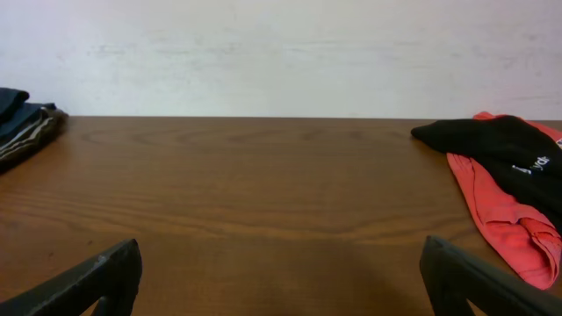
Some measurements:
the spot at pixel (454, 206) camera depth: 35.8 centimetres
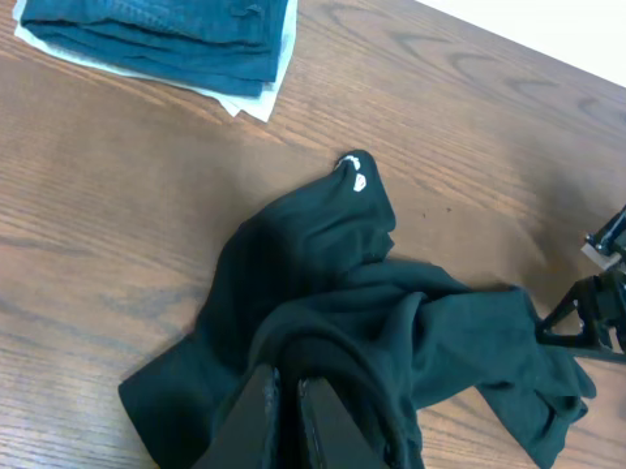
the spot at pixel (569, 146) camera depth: 65.2 centimetres
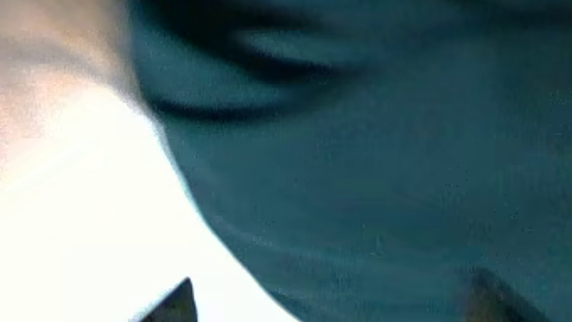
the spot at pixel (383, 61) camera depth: 23.8 centimetres
